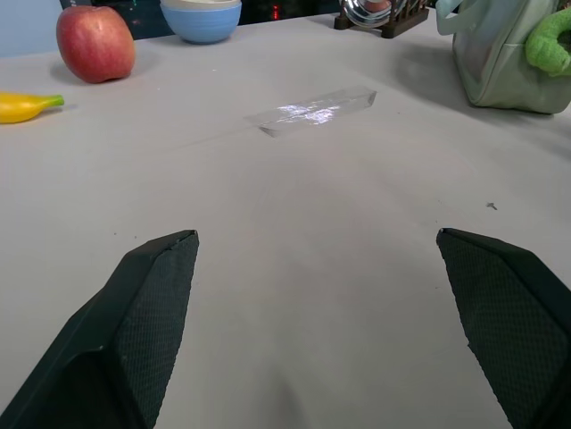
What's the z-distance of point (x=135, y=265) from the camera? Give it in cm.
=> approx. 7.2 centimeters
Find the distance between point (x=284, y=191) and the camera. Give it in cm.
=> approx. 27.1 centimeters
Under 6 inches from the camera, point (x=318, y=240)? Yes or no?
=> no
